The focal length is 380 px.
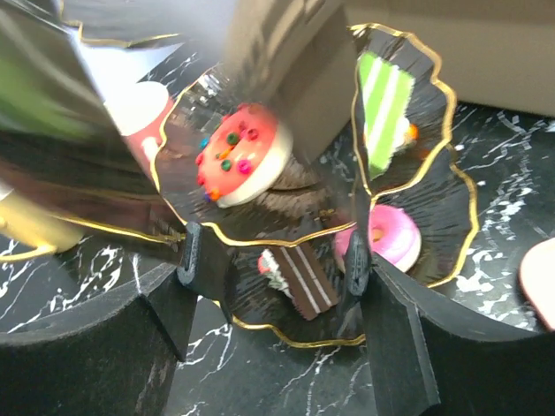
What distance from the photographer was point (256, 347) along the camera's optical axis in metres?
0.318

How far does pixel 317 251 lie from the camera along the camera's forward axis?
0.304 meters

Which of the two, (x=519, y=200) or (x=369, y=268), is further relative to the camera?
(x=519, y=200)

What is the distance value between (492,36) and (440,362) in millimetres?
343

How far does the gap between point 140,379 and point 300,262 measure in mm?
221

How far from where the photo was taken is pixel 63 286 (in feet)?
1.389

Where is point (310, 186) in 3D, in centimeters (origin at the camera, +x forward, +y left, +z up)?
(21.6, -1.9, 1.2)

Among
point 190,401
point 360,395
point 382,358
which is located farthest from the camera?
point 190,401

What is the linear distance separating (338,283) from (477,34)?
24.6 centimetres

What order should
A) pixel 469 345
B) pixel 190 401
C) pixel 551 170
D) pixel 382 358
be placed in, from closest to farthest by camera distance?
pixel 469 345
pixel 382 358
pixel 190 401
pixel 551 170

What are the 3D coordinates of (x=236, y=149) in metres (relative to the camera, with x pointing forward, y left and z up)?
(0.222, 0.023, 0.033)

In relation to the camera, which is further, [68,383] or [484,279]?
[484,279]

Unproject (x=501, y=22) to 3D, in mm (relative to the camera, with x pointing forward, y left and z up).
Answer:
(304, -184, 152)

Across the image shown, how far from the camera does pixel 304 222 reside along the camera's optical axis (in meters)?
0.211

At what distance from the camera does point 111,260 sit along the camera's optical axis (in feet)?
1.392

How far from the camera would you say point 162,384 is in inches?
4.06

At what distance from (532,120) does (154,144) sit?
372mm

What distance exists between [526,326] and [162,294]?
0.274m

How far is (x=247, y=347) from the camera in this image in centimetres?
32.1

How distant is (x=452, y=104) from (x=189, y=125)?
6.77 inches

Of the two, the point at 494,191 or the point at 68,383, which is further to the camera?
the point at 494,191

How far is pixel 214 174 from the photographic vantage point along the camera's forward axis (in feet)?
0.742

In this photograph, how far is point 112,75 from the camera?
0.655 meters
